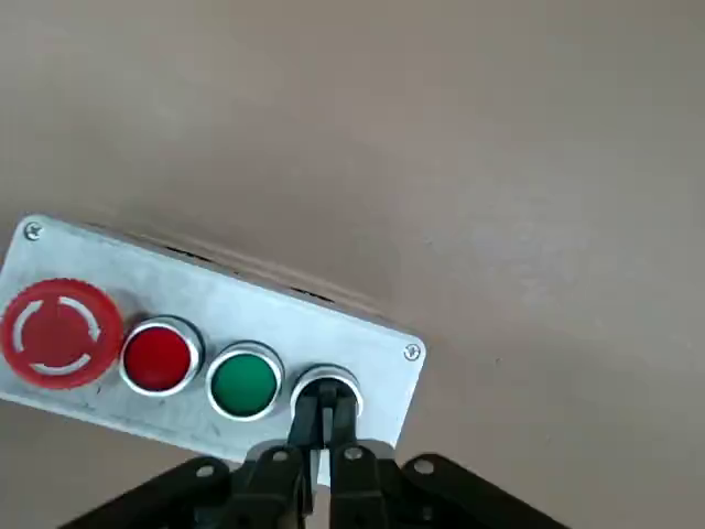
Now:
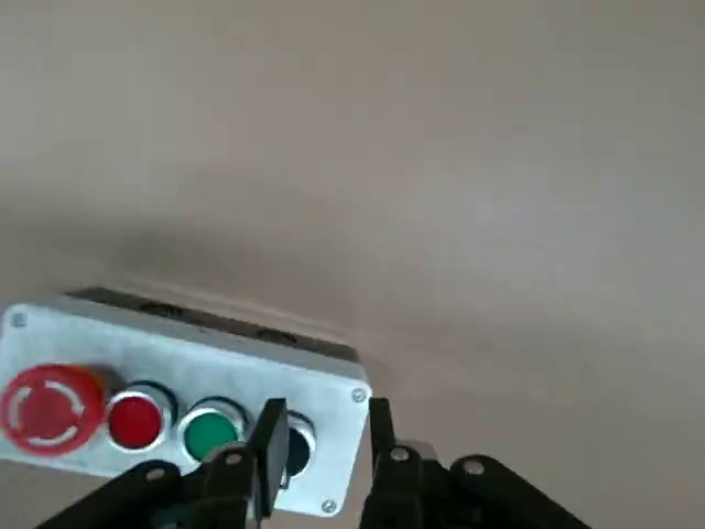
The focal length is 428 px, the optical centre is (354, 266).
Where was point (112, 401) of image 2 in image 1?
[134, 330]
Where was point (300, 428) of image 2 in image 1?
[346, 380]
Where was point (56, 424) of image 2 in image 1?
[66, 350]
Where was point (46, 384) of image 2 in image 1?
[61, 300]
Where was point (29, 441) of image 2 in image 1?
[31, 366]
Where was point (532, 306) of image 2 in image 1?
[587, 288]
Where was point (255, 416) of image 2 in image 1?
[292, 367]
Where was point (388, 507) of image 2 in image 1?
on the gripper
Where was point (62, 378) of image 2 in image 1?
[79, 296]
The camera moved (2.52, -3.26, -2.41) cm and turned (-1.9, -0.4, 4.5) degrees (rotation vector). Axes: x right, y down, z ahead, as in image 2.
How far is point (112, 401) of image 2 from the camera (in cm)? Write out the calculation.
In image 1: (134, 330)
Lens distortion: small
Corrected for the turn = (134, 330) rotated by (1.9, 0.4, -4.5) degrees = (144, 332)
Disparity in y = 332 - 401 = -69 px
Pixels from centre = 332 - 266 = 66 px
Depth = (focal length · move down - pixels from centre · move ahead) / disparity = (428 · (-3.26) - 66 · (-2.41)) / (-69) = (-1395.28 - (-159.06)) / (-69) = -1236.22 / (-69) = 17.9 cm
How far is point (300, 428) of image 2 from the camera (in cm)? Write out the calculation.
In image 1: (346, 380)
Lens distortion: small
Corrected for the turn = (346, 380) rotated by (1.9, 0.4, -4.5) degrees = (357, 365)
Disparity in y = 365 - 428 = -63 px
Pixels from centre = 365 - 266 = 99 px
Depth = (focal length · move down - pixels from centre · move ahead) / disparity = (428 · (-3.26) - 99 · (-2.41)) / (-63) = (-1395.28 - (-238.59)) / (-63) = -1156.69 / (-63) = 18.4 cm
